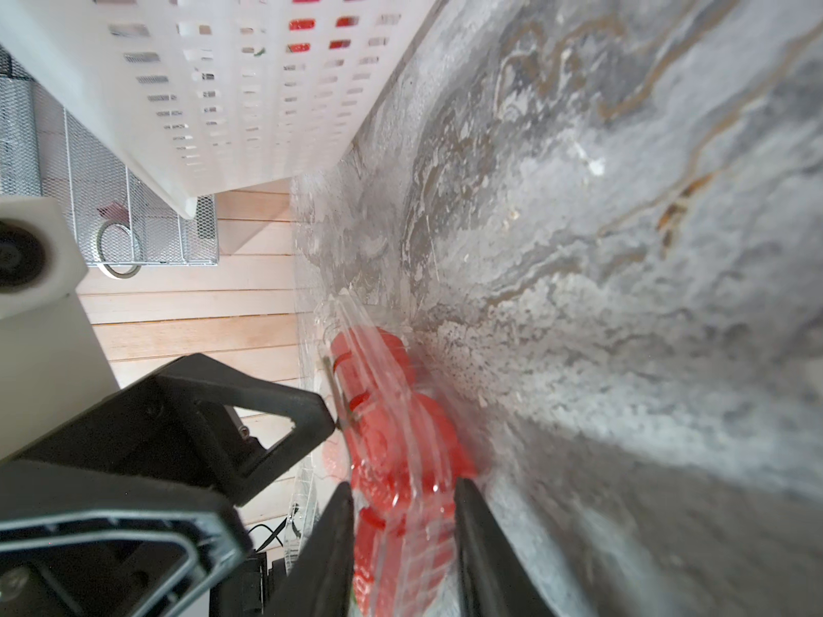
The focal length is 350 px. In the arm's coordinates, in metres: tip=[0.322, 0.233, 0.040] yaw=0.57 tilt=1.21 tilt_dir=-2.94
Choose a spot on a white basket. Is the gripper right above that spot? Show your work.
White basket: pixel (227, 101)
Spot straight below the gripper: (498, 476)
Offset right in the picture ~ -0.068 m
Offset up in the picture ~ 0.115 m
Picture right, in the arm's axes = (cos(yaw), sin(yaw)) = (cos(0.57), sin(0.57)) = (0.842, 0.540)
Picture up, in the arm's axes = (-sin(yaw), cos(yaw)) = (-0.540, 0.842)
Move = offset right * picture right + offset up * picture up = -0.068 * (0.842, 0.540) + 0.115 * (-0.540, 0.842) = (-0.119, 0.060) m
Goal = tip + move = (0.322, 0.233) + (-0.119, 0.060) = (0.203, 0.293) m
Distance to move = sqrt((-0.119)**2 + 0.060**2) = 0.133 m
Lined up (within 0.02 m)? 0.133 >= 0.02, so no
